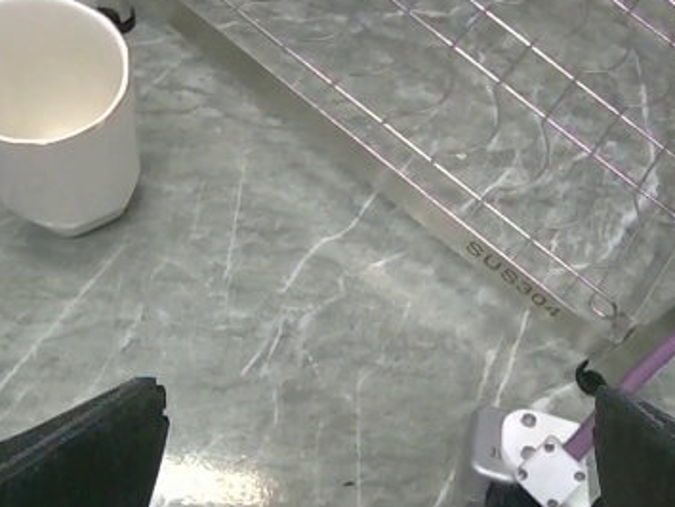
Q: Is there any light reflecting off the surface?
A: Yes, a bright reflection shows near the bottom of the picture.
Q: Please report the distance between the lens and the white mug at pixel 39,107. A rough figure will do. Don't use digits.
A: forty centimetres
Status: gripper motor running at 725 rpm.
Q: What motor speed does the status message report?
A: The reported motor speed is 725 rpm.
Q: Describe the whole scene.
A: A grey, marble-patterned surface with pale veins fills the view, with a white cup at the upper left and a metal wire rack at the upper right. Dark gripper fingers reach in from the lower corners. Near the lower right is a silver and white device with a purple cable or tube.
Q: Depth check: is the point at 479,63 in front of the point at 429,206 from the camera's point of view?
A: no
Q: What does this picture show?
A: It shows a white cup and a metal wire rack on a grey marbled surface, with dark gripper fingers and a small silver and white device at the lower edge.
Q: Distance, the point at 258,328 to the point at 149,488? A rough figure will do. Don't use digits.
A: twenty-nine centimetres
